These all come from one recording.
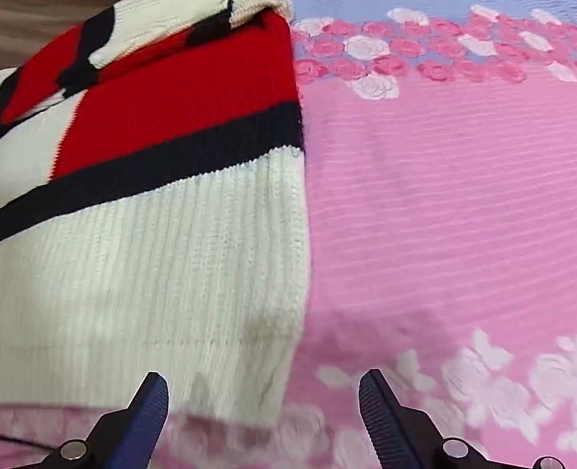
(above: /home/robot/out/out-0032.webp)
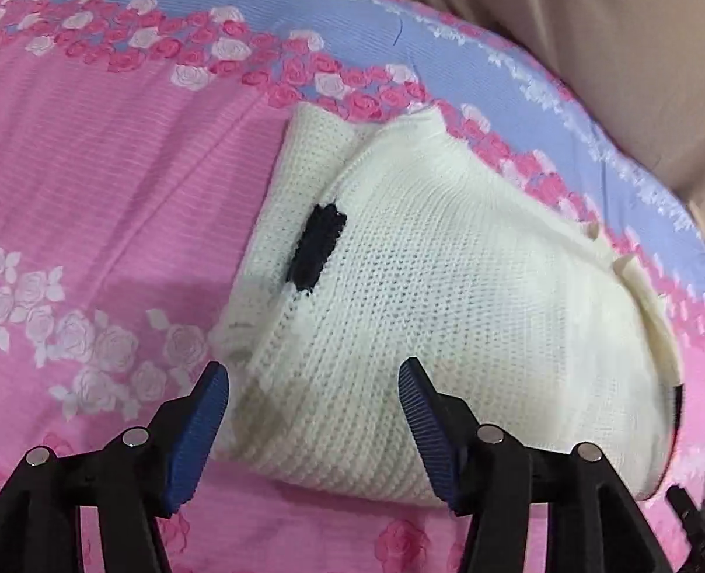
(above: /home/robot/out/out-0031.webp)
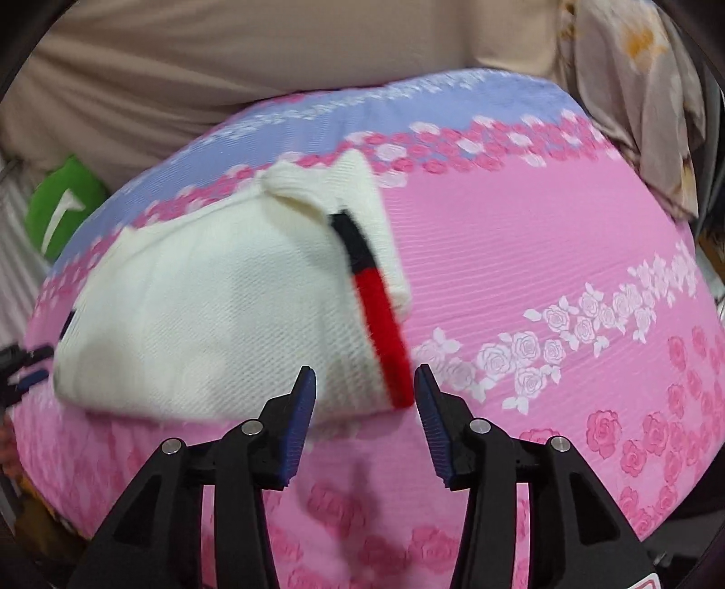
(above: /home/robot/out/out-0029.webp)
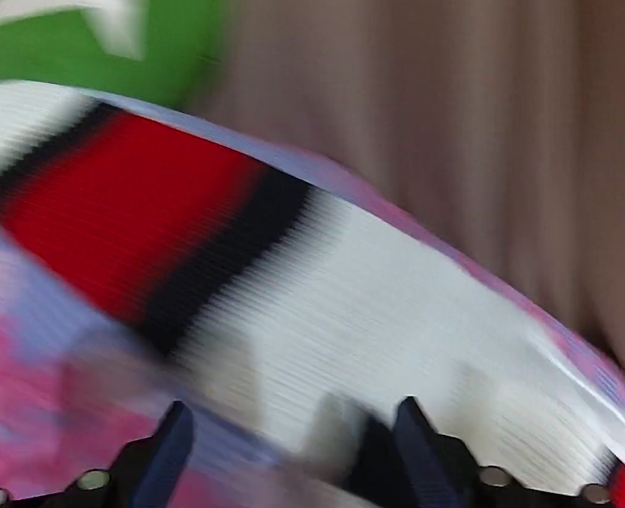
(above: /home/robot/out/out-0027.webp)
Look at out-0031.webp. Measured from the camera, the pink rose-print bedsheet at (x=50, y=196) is 171 mm away.
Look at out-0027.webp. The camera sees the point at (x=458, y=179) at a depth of 330 mm.
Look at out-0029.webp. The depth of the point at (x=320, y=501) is 144 mm.
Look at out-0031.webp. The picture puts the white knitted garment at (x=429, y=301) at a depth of 192 mm.
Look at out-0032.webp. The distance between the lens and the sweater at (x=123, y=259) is 196 mm.
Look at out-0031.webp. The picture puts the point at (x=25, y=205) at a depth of 160 mm.
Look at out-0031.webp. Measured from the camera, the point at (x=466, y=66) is 375 mm away.
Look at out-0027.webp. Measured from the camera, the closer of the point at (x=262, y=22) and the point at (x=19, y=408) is the point at (x=19, y=408).
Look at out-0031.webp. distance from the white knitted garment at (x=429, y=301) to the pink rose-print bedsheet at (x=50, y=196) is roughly 253 mm
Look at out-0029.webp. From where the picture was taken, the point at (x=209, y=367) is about 177 mm away.
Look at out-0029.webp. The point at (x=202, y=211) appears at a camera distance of 308 mm.
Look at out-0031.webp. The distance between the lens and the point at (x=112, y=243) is 180 mm.
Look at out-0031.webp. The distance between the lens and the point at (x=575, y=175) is 390 mm.
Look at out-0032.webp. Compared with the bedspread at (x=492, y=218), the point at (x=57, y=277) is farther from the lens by 28 mm.
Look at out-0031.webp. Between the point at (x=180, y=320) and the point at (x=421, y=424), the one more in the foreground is the point at (x=421, y=424).
